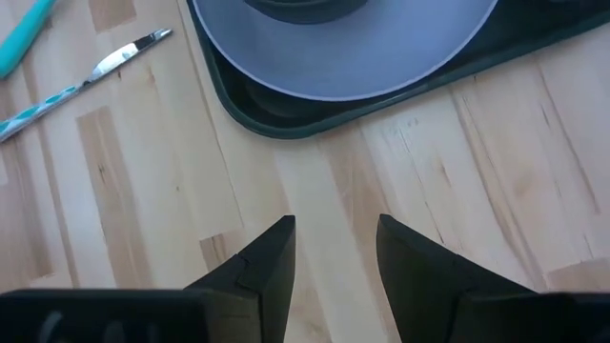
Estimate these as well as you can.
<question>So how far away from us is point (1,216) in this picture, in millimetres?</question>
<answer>302</answer>
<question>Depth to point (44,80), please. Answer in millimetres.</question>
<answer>308</answer>
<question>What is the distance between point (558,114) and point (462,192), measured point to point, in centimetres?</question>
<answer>9.6</answer>
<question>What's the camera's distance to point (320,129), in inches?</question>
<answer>9.9</answer>
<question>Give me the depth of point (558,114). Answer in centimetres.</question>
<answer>24.1</answer>
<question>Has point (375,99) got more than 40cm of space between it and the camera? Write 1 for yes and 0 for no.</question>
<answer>0</answer>
